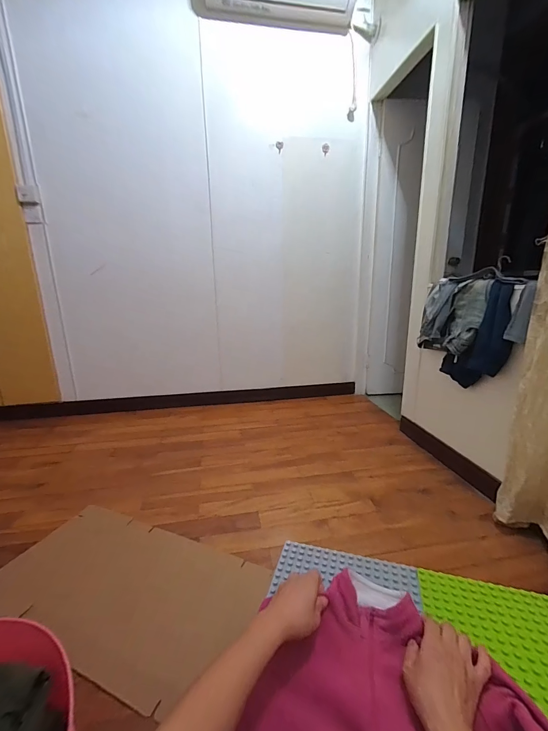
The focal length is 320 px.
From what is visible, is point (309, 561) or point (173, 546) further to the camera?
point (173, 546)

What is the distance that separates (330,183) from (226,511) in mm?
1886

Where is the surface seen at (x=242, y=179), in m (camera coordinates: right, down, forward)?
(-0.180, -1.071, 1.836)

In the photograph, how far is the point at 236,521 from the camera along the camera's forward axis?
1.136m

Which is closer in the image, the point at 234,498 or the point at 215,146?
the point at 234,498

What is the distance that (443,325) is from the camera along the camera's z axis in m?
1.302

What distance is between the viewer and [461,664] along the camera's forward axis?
402mm

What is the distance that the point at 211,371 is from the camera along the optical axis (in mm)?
2285

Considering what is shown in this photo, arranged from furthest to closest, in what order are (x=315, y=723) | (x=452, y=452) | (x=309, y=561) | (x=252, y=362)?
(x=252, y=362) > (x=452, y=452) > (x=309, y=561) > (x=315, y=723)

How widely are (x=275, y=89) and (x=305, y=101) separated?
0.178 meters

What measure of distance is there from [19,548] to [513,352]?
1.818 metres

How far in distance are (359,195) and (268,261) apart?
0.683 metres

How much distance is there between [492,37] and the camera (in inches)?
67.17

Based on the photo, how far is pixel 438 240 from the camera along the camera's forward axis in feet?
4.662

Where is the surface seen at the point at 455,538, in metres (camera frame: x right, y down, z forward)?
(0.601, 0.572, 1.056)

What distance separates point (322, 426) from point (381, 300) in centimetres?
94.8

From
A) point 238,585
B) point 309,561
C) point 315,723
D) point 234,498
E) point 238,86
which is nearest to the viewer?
point 315,723

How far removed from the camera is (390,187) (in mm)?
1925

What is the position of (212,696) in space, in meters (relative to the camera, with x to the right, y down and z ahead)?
(-0.060, 0.320, 0.308)

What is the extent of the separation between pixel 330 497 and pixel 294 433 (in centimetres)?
55.8

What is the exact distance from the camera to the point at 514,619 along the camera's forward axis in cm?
50.4

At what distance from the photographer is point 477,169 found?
6.678 ft

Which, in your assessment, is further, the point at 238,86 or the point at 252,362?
the point at 252,362
